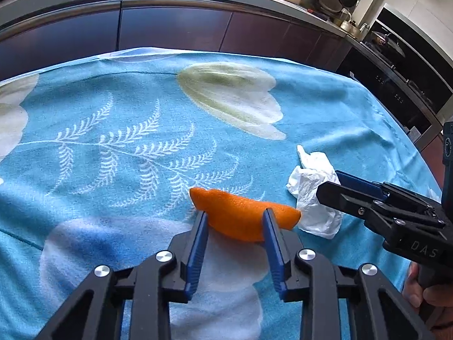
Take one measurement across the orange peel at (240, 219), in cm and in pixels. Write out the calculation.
Real size ≈ 2.9 cm
Edge pixels: (236, 240), (246, 197)
Apparent size = √((246 - 236)² + (240 - 197)²) = 44 px
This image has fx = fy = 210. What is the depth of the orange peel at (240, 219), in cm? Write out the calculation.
Distance = focal length · real size / apparent size = 210 · 2.9 / 44 = 13.8 cm
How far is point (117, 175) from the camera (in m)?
0.133
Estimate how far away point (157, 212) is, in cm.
13.0
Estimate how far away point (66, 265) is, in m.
0.084
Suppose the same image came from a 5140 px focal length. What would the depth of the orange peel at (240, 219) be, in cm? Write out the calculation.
Distance = focal length · real size / apparent size = 5140 · 2.9 / 44 = 338.8 cm
